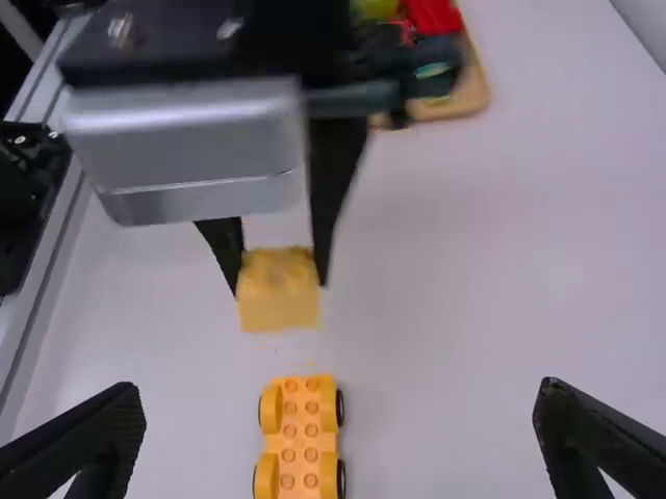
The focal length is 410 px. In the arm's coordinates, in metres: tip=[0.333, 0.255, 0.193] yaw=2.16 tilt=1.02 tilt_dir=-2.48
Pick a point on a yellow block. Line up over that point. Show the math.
Yellow block: pixel (278, 280)
Where the gripper would land: (376, 475)
Offset right in the image ≈ -0.030 m
Offset up in the image ≈ 0.060 m
Image right, in the arm's axes = (cos(yaw), sin(yaw)) = (cos(2.16), sin(2.16)) = (-0.556, 0.831)
Image up, in the arm's axes = (-sin(yaw), cos(yaw)) = (-0.831, -0.556)
Move = offset right × image right + offset up × image up = -0.030 × (-0.556, 0.831) + 0.060 × (-0.831, -0.556) = (-0.033, -0.058) m
Target = tip + move = (0.333, 0.255) + (-0.033, -0.058) = (0.300, 0.197) m
Distance to move = √((-0.033)² + (-0.058)²) = 0.067 m
Lined up before moving (within 0.02 m)? 0.067 ≥ 0.02, so no
